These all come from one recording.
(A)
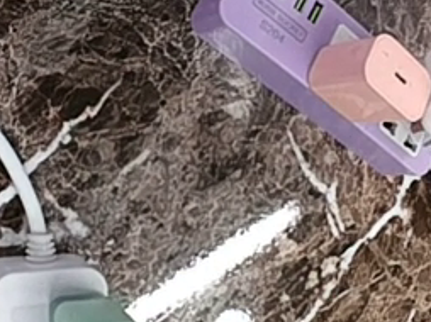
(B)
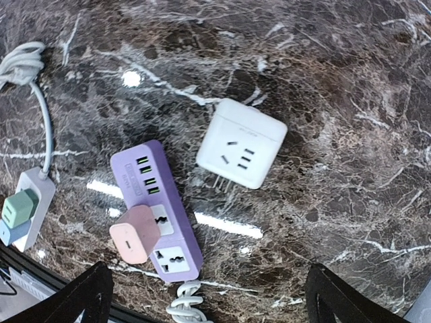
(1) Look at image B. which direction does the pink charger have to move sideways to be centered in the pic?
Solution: Right
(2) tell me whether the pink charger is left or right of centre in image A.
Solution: Right
